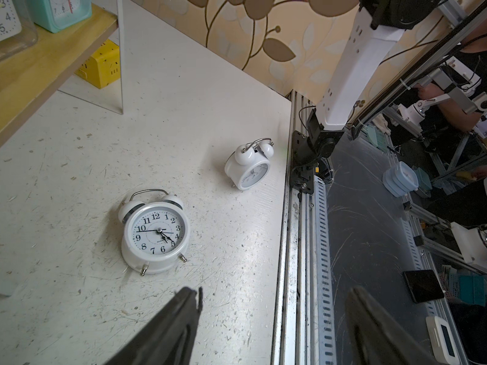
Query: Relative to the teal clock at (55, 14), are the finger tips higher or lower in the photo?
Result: lower
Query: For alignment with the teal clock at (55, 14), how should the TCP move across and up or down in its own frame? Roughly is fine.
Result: 8 in to the left / 5 in up
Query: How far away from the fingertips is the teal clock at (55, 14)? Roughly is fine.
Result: 12 in
